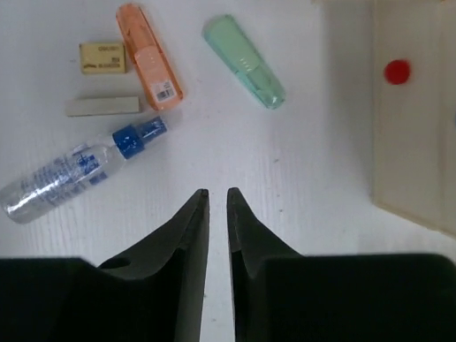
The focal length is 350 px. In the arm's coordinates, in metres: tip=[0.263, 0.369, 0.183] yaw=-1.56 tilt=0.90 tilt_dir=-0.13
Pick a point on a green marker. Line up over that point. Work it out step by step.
Green marker: at (244, 74)
Going straight down, the gripper lands at: (194, 176)
Offset right in the image: about 0.039 m
Offset up in the image: about 0.082 m
Image right, in the arm's axes = (cos(yaw), sin(yaw)) = (cos(-1.56), sin(-1.56)) = (0.011, -1.000)
Image up, in the arm's axes = (-sin(yaw), cos(yaw)) = (1.000, 0.011)
Move = offset right * image right + offset up * image up = 0.039 * (0.011, -1.000) + 0.082 * (1.000, 0.011) = (0.082, -0.038) m
Target = tip + move = (0.263, 0.369) + (0.082, -0.038) = (0.345, 0.331) m
Length of the move = sqrt(0.082^2 + (-0.038)^2) = 0.090 m
Lined up before the move (within 0.02 m)? 0.090 >= 0.02, so no
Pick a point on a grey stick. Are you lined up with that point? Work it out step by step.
Grey stick: at (103, 105)
Going straight down, the gripper lands at: (194, 176)
Offset right in the image: about -0.068 m
Offset up in the image: about 0.055 m
Image right, in the arm's axes = (cos(yaw), sin(yaw)) = (cos(-1.56), sin(-1.56)) = (0.011, -1.000)
Image up, in the arm's axes = (-sin(yaw), cos(yaw)) = (1.000, 0.011)
Move = offset right * image right + offset up * image up = -0.068 * (0.011, -1.000) + 0.055 * (1.000, 0.011) = (0.054, 0.069) m
Target = tip + move = (0.263, 0.369) + (0.054, 0.069) = (0.317, 0.438) m
Length of the move = sqrt(0.054^2 + 0.069^2) = 0.088 m
Lined up (within 0.02 m)? 0.088 >= 0.02, so no
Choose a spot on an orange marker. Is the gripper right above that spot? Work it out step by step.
Orange marker: at (150, 56)
Going straight down, the gripper lands at: (194, 176)
Offset right in the image: about -0.034 m
Offset up in the image: about 0.093 m
Image right, in the arm's axes = (cos(yaw), sin(yaw)) = (cos(-1.56), sin(-1.56)) = (0.011, -1.000)
Image up, in the arm's axes = (-sin(yaw), cos(yaw)) = (1.000, 0.011)
Move = offset right * image right + offset up * image up = -0.034 * (0.011, -1.000) + 0.093 * (1.000, 0.011) = (0.093, 0.035) m
Target = tip + move = (0.263, 0.369) + (0.093, 0.035) = (0.356, 0.404) m
Length of the move = sqrt(0.093^2 + 0.035^2) = 0.099 m
Lined up (within 0.02 m)? 0.099 >= 0.02, so no
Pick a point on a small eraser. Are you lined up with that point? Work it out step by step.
Small eraser: at (102, 57)
Going straight down, the gripper lands at: (194, 176)
Offset right in the image: about -0.070 m
Offset up in the image: about 0.092 m
Image right, in the arm's axes = (cos(yaw), sin(yaw)) = (cos(-1.56), sin(-1.56)) = (0.011, -1.000)
Image up, in the arm's axes = (-sin(yaw), cos(yaw)) = (1.000, 0.011)
Move = offset right * image right + offset up * image up = -0.070 * (0.011, -1.000) + 0.092 * (1.000, 0.011) = (0.091, 0.071) m
Target = tip + move = (0.263, 0.369) + (0.091, 0.071) = (0.354, 0.440) m
Length of the move = sqrt(0.091^2 + 0.071^2) = 0.115 m
Lined up (within 0.02 m)? 0.115 >= 0.02, so no
